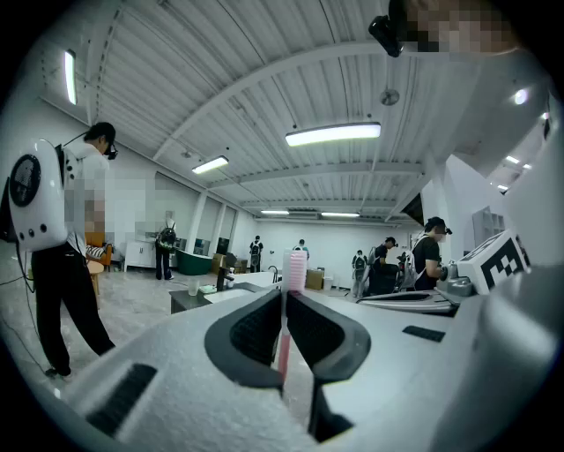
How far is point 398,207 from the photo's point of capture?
2951 mm

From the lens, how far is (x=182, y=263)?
10.073 ft

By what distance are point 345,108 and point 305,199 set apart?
9.841 feet

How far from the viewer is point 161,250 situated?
229.0cm

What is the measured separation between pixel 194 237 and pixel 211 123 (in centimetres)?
339.5

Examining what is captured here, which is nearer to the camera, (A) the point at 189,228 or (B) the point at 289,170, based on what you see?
(B) the point at 289,170

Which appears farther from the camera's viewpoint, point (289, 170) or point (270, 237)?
point (270, 237)

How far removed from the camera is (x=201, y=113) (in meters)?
1.300

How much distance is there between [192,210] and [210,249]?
1561mm

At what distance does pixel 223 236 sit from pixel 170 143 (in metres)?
3.708

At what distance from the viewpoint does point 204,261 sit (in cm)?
355.8

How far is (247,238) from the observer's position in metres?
5.426

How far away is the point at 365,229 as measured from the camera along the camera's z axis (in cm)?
452.6

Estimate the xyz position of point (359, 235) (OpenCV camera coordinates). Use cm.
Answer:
(293.3, 37.8, 457.3)

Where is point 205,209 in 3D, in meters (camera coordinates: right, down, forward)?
(-2.650, -0.548, 4.318)

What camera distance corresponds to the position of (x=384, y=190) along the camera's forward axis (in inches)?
107.95

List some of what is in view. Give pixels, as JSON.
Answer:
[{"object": "pink toothbrush", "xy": [284, 348]}]

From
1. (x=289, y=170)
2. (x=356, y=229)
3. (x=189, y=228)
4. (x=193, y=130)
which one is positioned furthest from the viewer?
(x=356, y=229)
